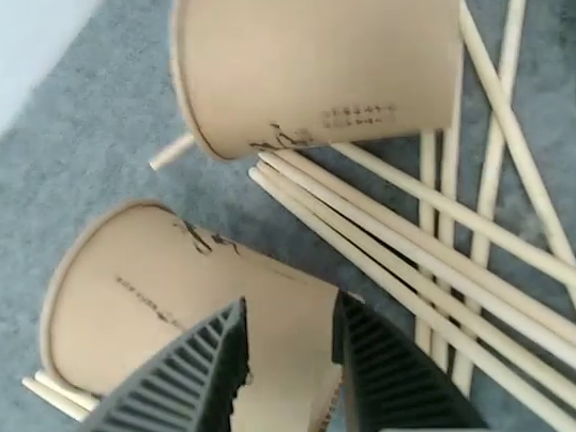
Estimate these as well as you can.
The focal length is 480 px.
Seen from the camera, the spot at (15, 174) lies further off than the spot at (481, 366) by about 12 centimeters.
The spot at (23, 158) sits 28 centimeters from the camera.
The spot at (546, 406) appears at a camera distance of 15 centimeters.
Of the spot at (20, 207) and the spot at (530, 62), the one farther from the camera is the spot at (20, 207).
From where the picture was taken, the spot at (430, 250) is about 18 centimeters away.
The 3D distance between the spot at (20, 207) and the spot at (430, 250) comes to 22 centimeters.
